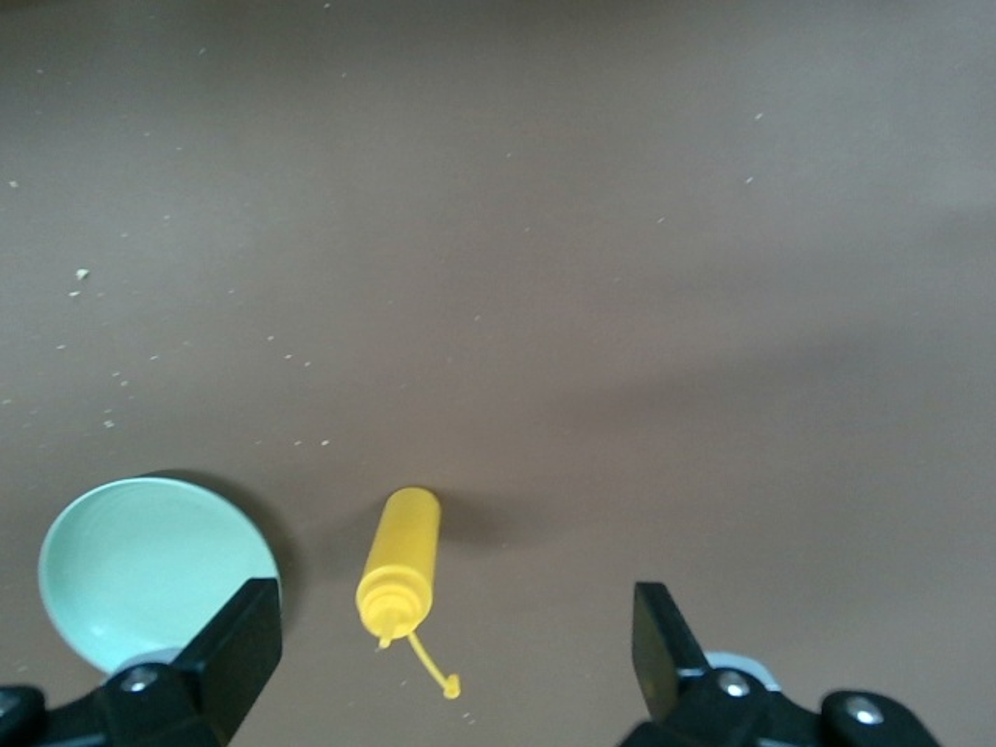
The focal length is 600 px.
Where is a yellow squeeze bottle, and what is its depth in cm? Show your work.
Location: (396, 584)
Edge pixels: (356, 601), (432, 592)
Apparent span = √((432 - 356)² + (601 - 592)²) = 77 px
True span ≈ 4.8 cm
Distance from the camera = focal length × true span / apparent span = 600 × 4.8 / 77 = 37.4 cm
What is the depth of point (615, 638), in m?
0.545
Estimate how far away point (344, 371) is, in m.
0.488
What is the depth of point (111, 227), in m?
0.461
